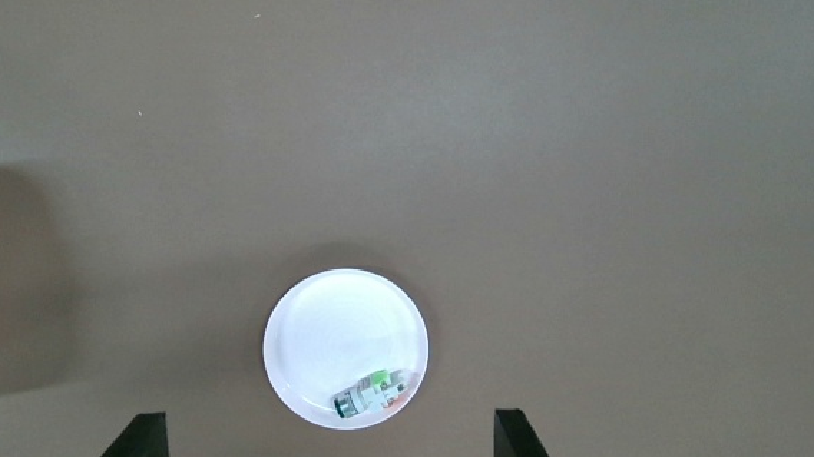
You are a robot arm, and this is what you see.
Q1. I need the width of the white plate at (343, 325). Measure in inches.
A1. Maybe 7.2 inches.

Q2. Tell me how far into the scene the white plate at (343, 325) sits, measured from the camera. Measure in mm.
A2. 631 millimetres or so.

